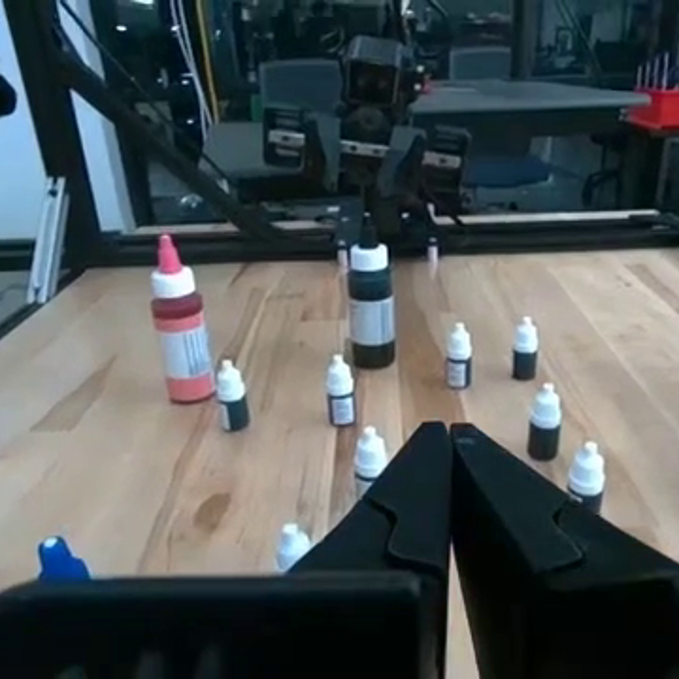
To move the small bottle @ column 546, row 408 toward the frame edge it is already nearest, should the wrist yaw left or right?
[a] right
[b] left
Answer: b
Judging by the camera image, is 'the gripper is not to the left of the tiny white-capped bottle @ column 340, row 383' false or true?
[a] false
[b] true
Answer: b
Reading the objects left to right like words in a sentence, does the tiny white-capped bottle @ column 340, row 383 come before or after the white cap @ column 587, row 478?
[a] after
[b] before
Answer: b
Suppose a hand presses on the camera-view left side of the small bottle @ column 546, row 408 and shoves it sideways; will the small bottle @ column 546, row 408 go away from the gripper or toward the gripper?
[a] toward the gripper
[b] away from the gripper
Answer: b
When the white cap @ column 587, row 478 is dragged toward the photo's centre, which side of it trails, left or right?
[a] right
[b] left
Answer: a
